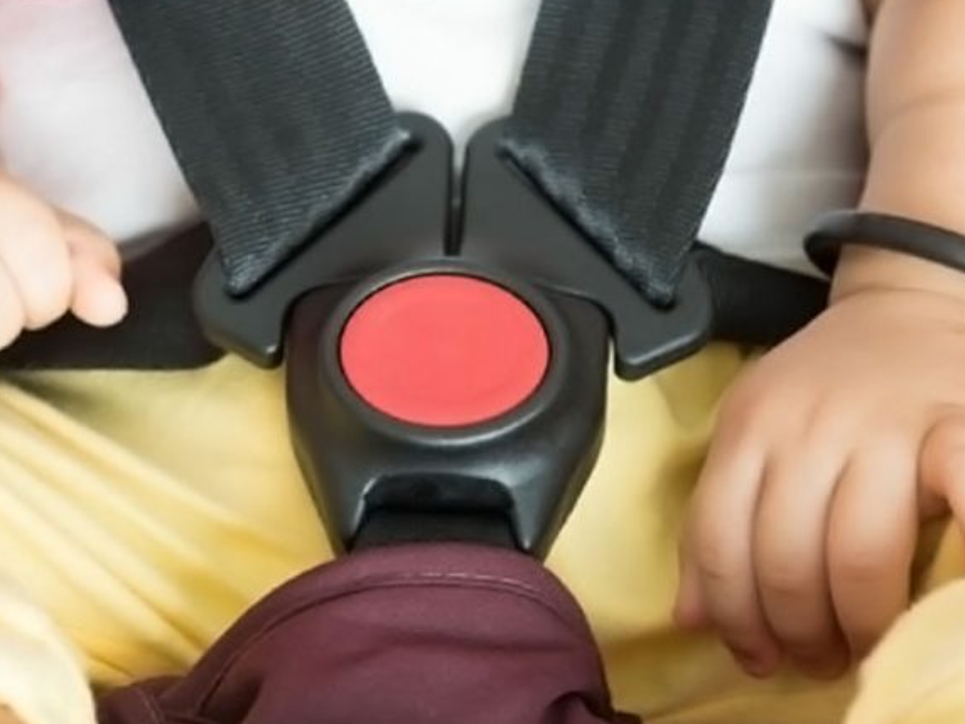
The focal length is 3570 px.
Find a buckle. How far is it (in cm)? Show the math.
Position in the image: (449, 351)
Edge pixels: (208, 336), (706, 336)
Apparent size = 706 - 208 = 498 px
Real size ~ 7.2 cm
Distance = focal length * real size / apparent size = 3570 * 7.2 / 498 = 51.6 cm
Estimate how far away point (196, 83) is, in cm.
54.9
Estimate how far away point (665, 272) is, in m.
0.528
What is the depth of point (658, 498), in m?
0.538
